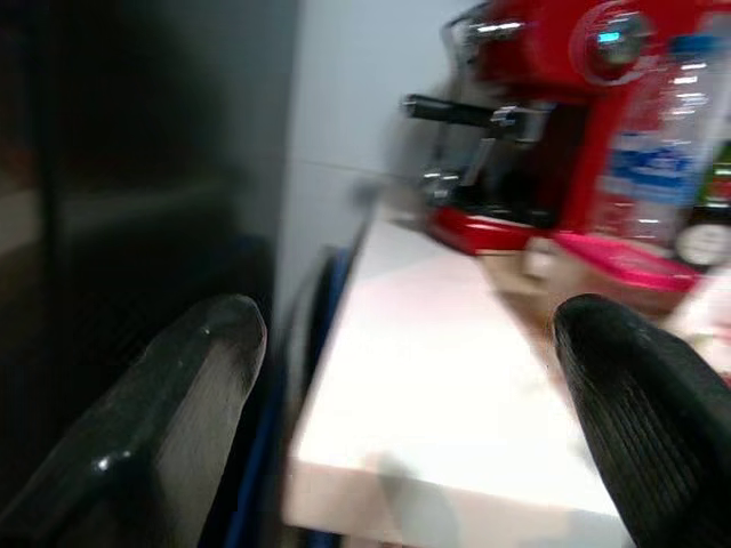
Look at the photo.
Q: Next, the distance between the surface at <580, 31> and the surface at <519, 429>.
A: 39.2 cm
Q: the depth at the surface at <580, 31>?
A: 42.9 cm
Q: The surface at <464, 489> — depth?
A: 17.5 cm
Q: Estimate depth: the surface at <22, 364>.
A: 20.3 cm
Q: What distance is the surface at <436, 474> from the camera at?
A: 17.8 cm
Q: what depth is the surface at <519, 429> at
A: 21.1 cm
